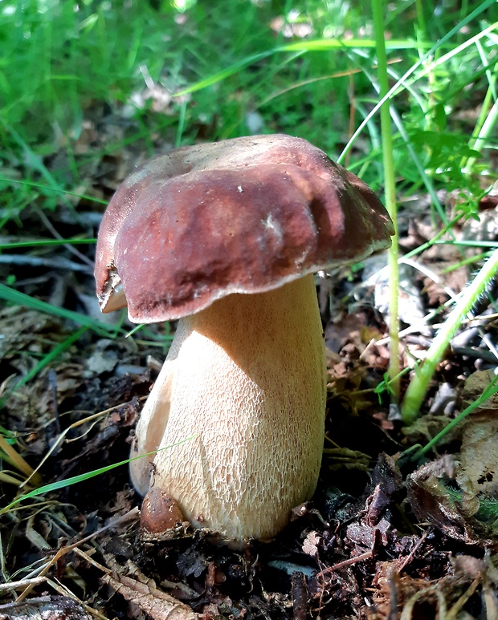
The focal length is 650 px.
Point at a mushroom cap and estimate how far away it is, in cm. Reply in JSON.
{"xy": [230, 225], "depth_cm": 18.5}
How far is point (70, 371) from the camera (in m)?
0.32
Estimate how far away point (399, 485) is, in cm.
22.7
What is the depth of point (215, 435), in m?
0.22
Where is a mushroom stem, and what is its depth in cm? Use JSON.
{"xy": [238, 412], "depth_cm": 22.1}
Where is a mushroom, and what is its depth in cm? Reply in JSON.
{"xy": [233, 318], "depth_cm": 21.8}
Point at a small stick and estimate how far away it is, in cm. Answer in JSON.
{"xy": [346, 563], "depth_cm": 21.4}
